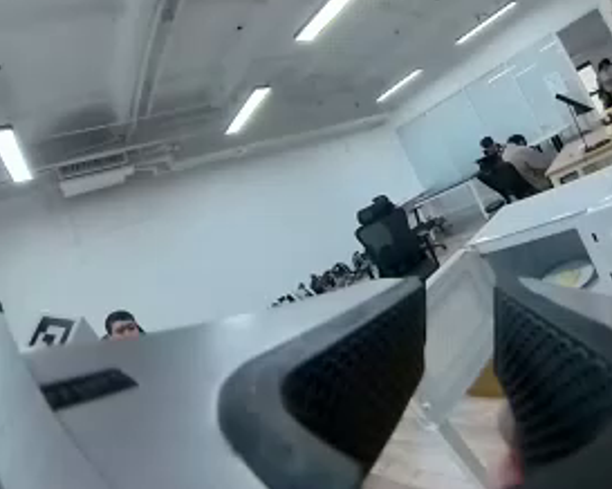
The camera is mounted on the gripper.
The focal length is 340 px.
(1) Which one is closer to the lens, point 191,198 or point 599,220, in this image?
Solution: point 599,220
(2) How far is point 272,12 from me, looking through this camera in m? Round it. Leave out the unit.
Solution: 3.5
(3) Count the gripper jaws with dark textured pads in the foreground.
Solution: There are two gripper jaws with dark textured pads.
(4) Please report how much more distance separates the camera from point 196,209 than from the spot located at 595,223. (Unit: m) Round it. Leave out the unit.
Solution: 4.9
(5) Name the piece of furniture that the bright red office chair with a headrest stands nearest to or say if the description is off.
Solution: The chair with a headrest is black, not red.
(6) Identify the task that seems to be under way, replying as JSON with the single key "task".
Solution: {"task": "using a gripper at an open white compartment with a round item inside"}
